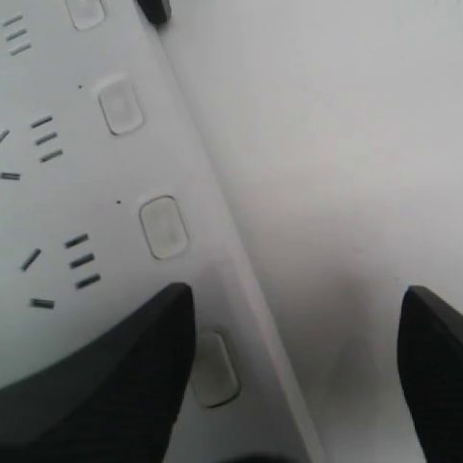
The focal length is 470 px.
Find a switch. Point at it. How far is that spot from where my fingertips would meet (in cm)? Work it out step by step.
Where the fingertips would meet: at (297, 344), depth ≈ 12.0 cm
Switch: at (215, 367), depth ≈ 12.3 cm
Forward = object depth − fingertip depth = 12.3 − 12.0 = 0.3 cm
Right of the fingertips ≈ -2.1 cm
Down from the fingertips ≈ 0.7 cm
Distance = √(forward² + right² + down²) = √(0.3² + (-2.1)² + 0.7²) = 2.2 cm
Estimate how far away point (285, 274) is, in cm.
15.1
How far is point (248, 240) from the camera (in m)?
0.155
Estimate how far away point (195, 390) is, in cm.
12.2
